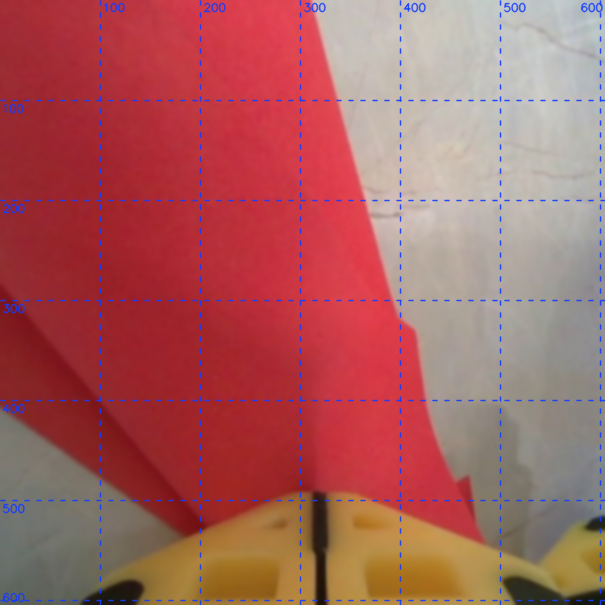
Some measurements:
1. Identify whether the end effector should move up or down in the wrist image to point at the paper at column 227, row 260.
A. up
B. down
A.
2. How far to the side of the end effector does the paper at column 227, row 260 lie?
Left by 1.3 cm
